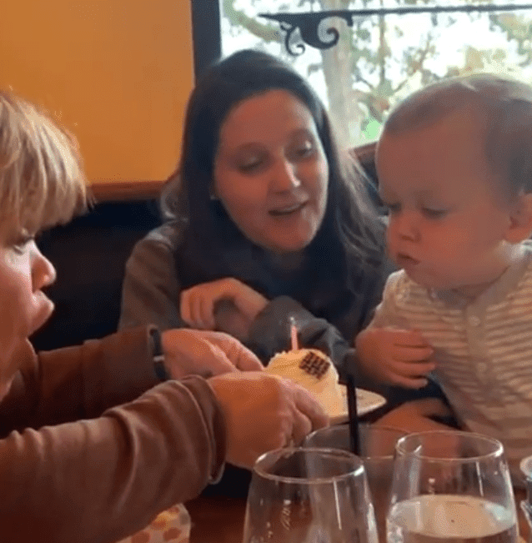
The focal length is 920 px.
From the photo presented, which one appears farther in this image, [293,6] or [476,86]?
[293,6]

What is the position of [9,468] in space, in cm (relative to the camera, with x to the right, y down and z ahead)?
(-19, 15, 68)

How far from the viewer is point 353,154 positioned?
5.73ft

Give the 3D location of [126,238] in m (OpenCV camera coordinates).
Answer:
(-0.29, -0.07, 1.87)

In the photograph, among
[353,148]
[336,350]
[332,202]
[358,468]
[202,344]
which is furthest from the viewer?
[353,148]

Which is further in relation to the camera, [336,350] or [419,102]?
[336,350]

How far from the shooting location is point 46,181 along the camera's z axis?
78 cm

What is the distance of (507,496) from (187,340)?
0.51 metres

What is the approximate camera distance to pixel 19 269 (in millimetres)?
770

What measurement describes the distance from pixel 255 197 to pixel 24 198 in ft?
2.49

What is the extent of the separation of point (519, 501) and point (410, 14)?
1.57m

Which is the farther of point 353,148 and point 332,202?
point 353,148

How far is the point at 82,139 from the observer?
1993 mm

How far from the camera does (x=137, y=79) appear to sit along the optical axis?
2.00 metres

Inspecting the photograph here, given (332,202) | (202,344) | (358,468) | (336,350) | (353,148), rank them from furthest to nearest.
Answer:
(353,148) > (332,202) > (336,350) > (202,344) > (358,468)

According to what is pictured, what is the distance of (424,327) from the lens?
1180mm

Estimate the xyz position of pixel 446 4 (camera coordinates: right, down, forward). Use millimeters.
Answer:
(426, -630, 2160)

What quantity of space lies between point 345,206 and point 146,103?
63cm

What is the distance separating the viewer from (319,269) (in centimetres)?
157

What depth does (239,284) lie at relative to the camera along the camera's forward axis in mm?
1459

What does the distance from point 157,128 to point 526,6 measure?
0.90 m

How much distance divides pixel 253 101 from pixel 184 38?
60cm

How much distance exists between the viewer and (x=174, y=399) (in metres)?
0.75
